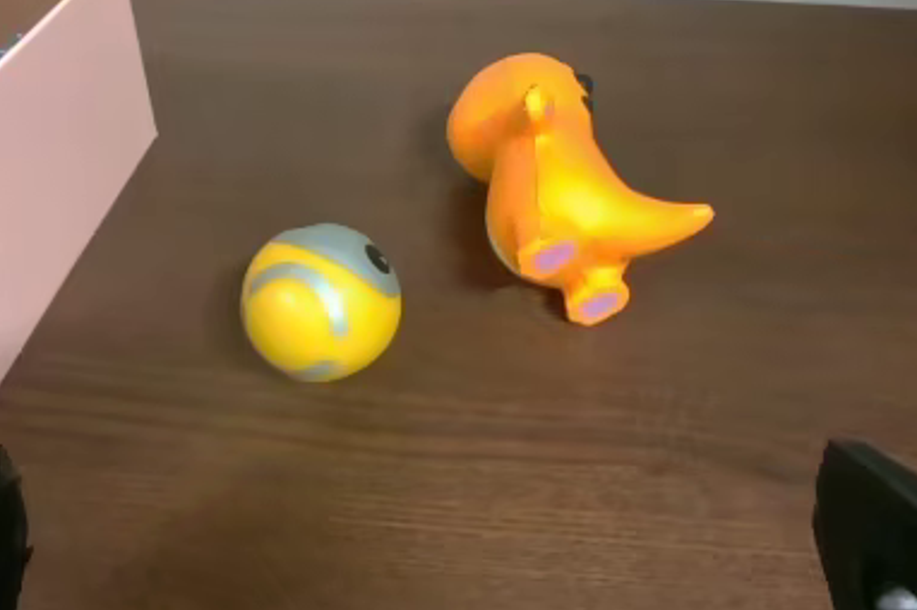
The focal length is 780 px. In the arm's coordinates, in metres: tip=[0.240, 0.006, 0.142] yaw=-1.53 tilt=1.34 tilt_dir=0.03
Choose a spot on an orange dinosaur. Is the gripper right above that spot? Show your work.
Orange dinosaur: pixel (567, 219)
Spot straight below the gripper: below the image
Offset right in the image ≈ 0.065 m
Offset up in the image ≈ 0.173 m
Image right, in the arm's axes = (cos(yaw), sin(yaw)) = (cos(-1.53), sin(-1.53)) = (0.041, -0.999)
Image up, in the arm's axes = (-sin(yaw), cos(yaw)) = (0.999, 0.041)
Move = offset right × image right + offset up × image up = 0.065 × (0.041, -0.999) + 0.173 × (0.999, 0.041) = (0.175, -0.058) m
Target = tip + move = (0.240, 0.006) + (0.175, -0.058) = (0.415, -0.052) m
Distance to move = √(0.175² + (-0.058)²) = 0.184 m
Lined up (within 0.02 m)? 0.184 ≥ 0.02, so no
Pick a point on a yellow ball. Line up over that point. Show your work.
Yellow ball: pixel (322, 286)
Spot straight below the gripper: below the image
Offset right in the image ≈ -0.023 m
Offset up in the image ≈ 0.136 m
Image right, in the arm's axes = (cos(yaw), sin(yaw)) = (cos(-1.53), sin(-1.53)) = (0.041, -0.999)
Image up, in the arm's axes = (-sin(yaw), cos(yaw)) = (0.999, 0.041)
Move = offset right × image right + offset up × image up = -0.023 × (0.041, -0.999) + 0.136 × (0.999, 0.041) = (0.135, 0.029) m
Target = tip + move = (0.240, 0.006) + (0.135, 0.029) = (0.375, 0.035) m
Distance to move = √(0.135² + 0.029²) = 0.138 m
Already lined up (within 0.02 m)? 0.138 ≥ 0.02, so no
